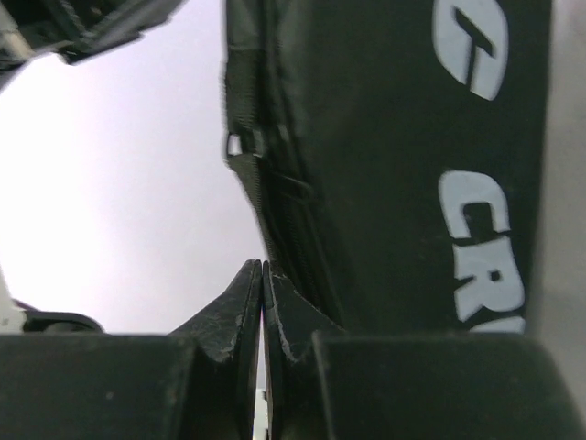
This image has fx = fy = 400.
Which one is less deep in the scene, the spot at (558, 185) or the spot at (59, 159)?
the spot at (558, 185)
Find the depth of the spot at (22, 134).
around 637 millimeters
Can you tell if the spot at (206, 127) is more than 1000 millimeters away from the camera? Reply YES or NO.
NO
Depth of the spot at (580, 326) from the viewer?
around 224 millimeters
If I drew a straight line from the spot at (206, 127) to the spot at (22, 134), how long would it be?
around 309 millimeters
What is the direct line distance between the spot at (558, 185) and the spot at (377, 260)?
around 147 millimeters
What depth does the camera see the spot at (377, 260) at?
around 174 millimeters
